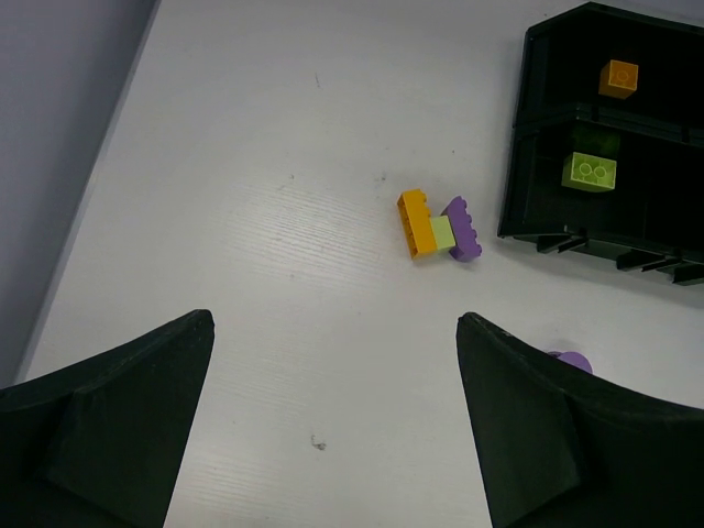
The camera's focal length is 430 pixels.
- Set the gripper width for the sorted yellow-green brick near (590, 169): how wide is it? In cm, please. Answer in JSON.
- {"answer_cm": 3.8}
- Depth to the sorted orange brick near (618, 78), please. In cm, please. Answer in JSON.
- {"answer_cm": 46.2}
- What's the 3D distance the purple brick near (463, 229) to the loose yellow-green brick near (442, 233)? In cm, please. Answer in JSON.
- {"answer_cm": 2.1}
